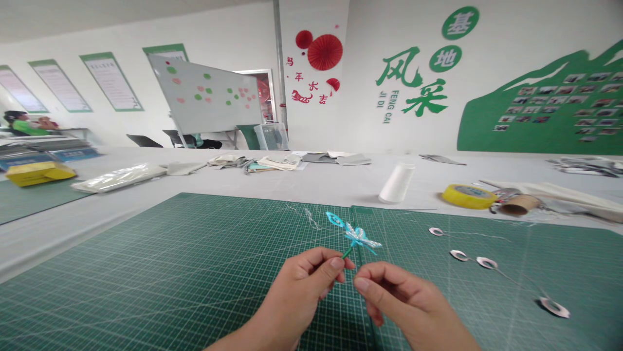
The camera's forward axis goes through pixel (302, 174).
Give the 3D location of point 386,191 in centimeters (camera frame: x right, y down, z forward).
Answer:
(26.5, 7.1, 47.6)

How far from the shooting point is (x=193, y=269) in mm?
284

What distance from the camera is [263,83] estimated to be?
2.90 meters

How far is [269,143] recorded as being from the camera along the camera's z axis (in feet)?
9.18

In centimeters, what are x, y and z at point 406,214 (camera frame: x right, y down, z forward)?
(29.3, 15.1, 42.8)

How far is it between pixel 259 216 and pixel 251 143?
2.39 m

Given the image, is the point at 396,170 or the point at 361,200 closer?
the point at 396,170

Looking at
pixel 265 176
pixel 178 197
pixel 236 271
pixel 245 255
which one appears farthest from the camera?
pixel 265 176

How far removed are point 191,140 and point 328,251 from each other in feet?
13.59

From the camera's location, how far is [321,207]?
45.8 cm

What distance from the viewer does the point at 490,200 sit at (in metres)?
0.47

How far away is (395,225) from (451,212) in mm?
217

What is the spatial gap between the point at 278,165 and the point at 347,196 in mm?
440

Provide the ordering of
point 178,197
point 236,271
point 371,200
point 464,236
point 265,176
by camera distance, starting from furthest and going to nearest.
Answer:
point 265,176 → point 178,197 → point 371,200 → point 464,236 → point 236,271

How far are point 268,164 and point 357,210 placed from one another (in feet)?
1.83

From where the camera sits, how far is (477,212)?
0.45m

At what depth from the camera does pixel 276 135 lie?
281.5cm

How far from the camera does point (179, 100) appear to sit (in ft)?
5.74

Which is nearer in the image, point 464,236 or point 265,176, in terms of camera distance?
point 464,236

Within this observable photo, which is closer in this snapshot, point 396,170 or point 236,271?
point 236,271

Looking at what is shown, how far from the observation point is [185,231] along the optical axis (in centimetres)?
38.4

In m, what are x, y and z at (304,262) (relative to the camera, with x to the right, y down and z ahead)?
(0.002, 0.137, 0.179)

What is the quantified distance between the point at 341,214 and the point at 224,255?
30.5 centimetres
